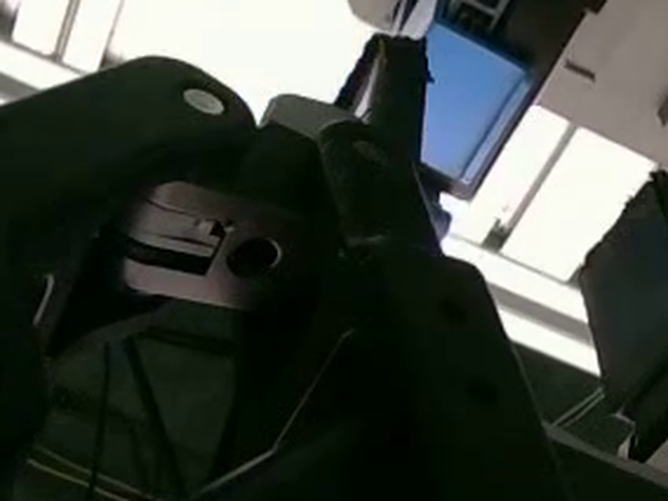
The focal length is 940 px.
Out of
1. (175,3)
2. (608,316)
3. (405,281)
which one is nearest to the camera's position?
(405,281)

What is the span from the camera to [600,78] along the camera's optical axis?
1.046 ft

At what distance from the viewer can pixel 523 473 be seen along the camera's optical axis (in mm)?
73

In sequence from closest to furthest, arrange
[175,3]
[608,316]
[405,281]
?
[405,281]
[608,316]
[175,3]

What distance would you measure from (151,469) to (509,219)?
133.9 cm

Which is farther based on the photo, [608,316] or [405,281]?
[608,316]

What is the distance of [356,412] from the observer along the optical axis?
0.285ft

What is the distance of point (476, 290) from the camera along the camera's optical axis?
91 millimetres

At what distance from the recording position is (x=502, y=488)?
0.070 m

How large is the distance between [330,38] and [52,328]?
10.05 inches

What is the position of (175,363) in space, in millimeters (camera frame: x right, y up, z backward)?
(-233, -169, -1459)

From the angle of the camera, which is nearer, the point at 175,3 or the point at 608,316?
the point at 608,316

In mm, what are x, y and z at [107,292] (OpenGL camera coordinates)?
(-23, -4, -103)

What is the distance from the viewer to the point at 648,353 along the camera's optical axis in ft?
0.413

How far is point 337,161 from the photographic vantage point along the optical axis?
0.109 m

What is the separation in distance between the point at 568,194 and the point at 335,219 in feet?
0.892

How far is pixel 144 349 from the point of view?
1.448m

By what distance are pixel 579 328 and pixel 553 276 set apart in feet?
0.097

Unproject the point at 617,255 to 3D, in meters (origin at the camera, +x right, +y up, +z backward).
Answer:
(0.046, -0.001, -0.147)

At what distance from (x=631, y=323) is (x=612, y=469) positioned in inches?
1.94

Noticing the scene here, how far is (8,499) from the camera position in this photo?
0.225 ft
